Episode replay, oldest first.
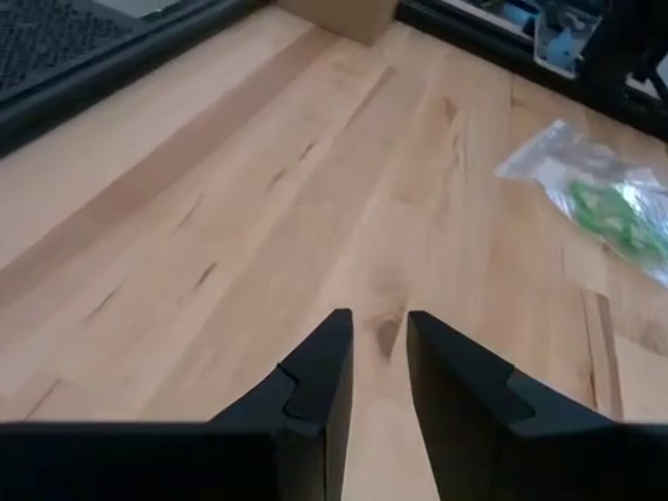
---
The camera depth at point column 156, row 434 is 0.034 meters.
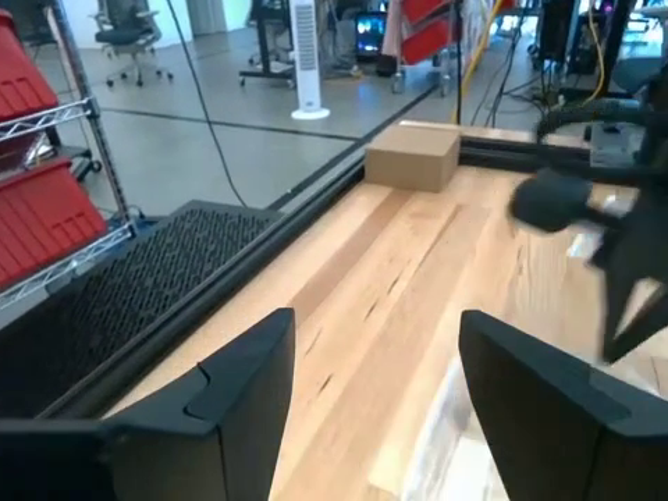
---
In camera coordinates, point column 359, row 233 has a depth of 0.510 meters.
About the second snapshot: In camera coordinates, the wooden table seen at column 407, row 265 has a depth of 0.451 meters.
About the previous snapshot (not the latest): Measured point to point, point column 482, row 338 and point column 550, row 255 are 0.108 meters apart.
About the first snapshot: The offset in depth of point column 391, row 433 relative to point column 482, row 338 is -0.052 meters.
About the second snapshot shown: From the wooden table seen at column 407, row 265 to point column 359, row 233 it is 0.082 meters.
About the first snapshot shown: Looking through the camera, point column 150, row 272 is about 0.219 meters away.
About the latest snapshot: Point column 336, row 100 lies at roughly 3.877 meters from the camera.
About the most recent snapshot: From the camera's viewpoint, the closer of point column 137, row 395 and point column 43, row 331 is point column 137, row 395.
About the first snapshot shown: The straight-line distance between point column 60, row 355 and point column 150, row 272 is 0.054 meters.
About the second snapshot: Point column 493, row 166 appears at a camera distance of 0.642 meters.
